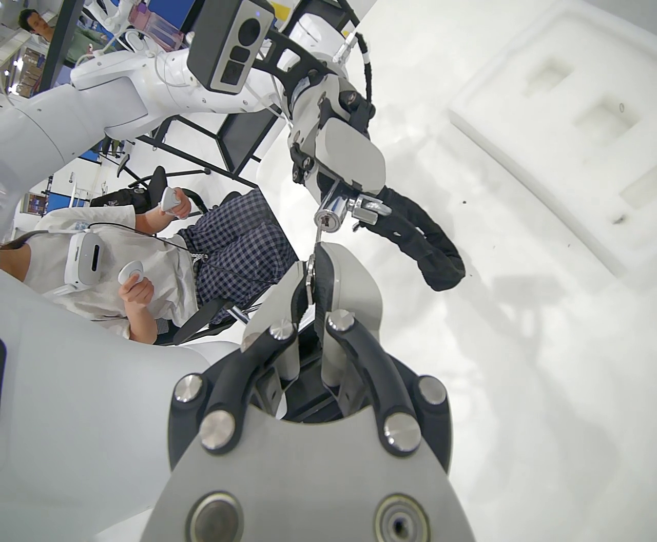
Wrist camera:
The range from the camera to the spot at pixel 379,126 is 0.456 meters.
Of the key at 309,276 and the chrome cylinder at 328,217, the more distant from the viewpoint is the chrome cylinder.
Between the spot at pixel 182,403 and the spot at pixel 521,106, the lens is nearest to the spot at pixel 182,403.
